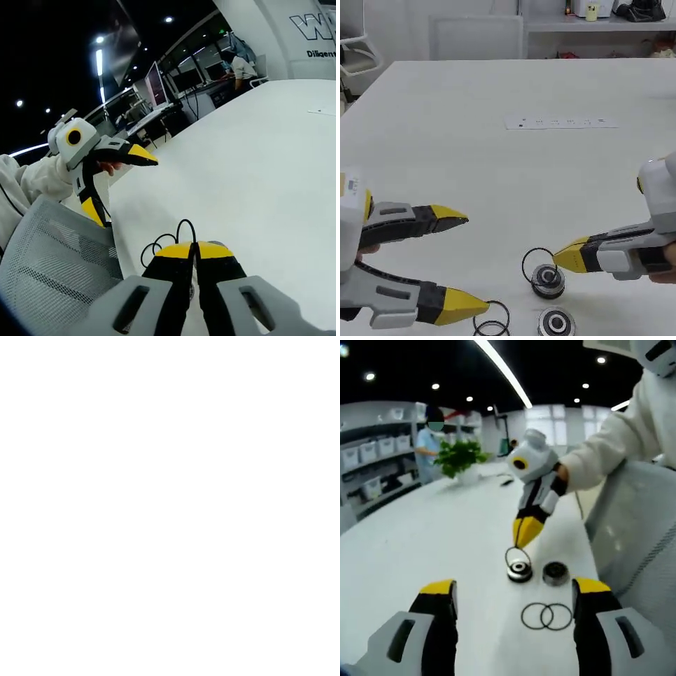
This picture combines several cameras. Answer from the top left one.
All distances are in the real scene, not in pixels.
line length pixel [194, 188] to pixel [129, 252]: 16.9 centimetres.
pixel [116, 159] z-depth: 23.0 centimetres.
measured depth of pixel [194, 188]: 27.4 centimetres.
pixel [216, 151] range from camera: 33.8 centimetres.
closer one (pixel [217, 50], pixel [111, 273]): Pixel [111, 273].
